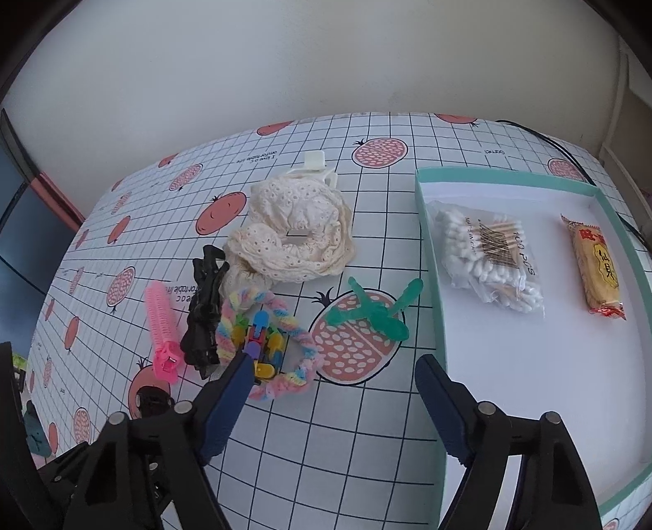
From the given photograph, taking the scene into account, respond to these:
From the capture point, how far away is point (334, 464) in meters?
0.118

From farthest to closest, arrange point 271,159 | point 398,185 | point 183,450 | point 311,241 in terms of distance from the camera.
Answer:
point 271,159
point 398,185
point 311,241
point 183,450

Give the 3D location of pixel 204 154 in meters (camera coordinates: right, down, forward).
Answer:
(-0.227, -0.212, 0.410)

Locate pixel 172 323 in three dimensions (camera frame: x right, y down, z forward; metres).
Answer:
(-0.136, 0.049, 0.190)

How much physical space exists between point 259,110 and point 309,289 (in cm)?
44.4

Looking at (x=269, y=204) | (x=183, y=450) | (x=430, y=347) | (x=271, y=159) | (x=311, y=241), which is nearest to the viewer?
(x=183, y=450)

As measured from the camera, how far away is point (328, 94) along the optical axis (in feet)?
1.298

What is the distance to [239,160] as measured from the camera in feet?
1.139

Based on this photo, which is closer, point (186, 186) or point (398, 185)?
point (398, 185)

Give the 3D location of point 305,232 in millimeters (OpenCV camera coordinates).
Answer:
(-16, -26, 197)

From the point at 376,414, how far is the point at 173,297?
0.715 feet

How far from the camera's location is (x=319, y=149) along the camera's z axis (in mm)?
305

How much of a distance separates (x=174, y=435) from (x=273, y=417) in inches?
4.10

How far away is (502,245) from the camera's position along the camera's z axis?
0.458ft

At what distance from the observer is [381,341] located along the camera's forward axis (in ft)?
0.514

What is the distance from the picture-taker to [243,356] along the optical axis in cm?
9.6

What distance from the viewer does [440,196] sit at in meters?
0.205

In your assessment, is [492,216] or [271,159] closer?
[492,216]

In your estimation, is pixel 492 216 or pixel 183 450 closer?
pixel 183 450

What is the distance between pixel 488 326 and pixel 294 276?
13.6 cm

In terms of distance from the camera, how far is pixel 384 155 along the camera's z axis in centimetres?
26.7

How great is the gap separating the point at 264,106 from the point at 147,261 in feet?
1.223

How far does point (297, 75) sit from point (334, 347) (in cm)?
46.1
